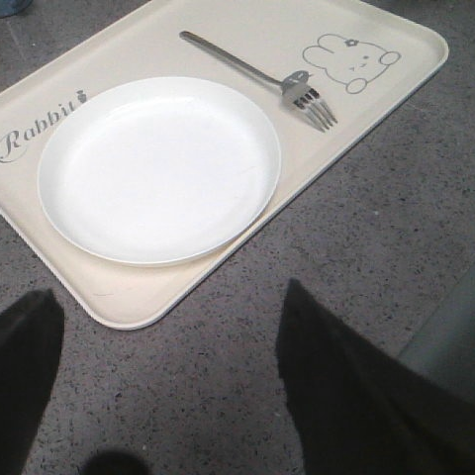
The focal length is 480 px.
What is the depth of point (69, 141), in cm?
39.7
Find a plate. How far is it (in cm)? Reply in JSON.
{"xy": [161, 168], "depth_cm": 37.9}
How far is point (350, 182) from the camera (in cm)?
35.7
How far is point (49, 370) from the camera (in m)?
0.108
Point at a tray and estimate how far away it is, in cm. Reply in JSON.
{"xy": [368, 56], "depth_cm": 43.0}
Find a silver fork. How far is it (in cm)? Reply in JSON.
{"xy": [302, 96], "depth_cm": 39.1}
